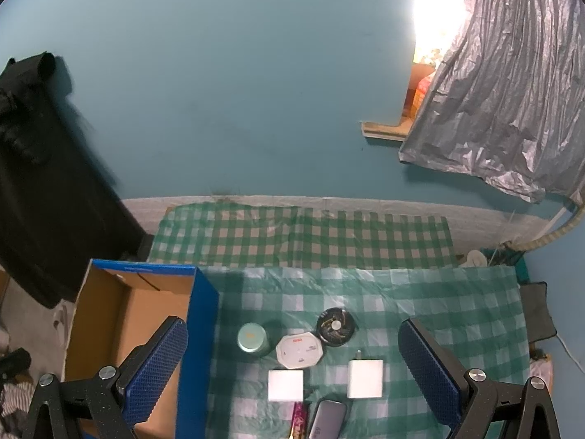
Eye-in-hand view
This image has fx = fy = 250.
The dark power bank at (327, 421) and the white octagonal plug at (300, 350) sit about 115 millimeters from each other.
The 3D distance between the slim pink tube at (298, 424) and the teal jar at (252, 338) comes to 150 millimeters.
In reality, the white octagonal plug is 69 millimeters wide.
The straight-line distance between the black round disc at (336, 331) and the checked cloth at (446, 303) is 216 millimeters.
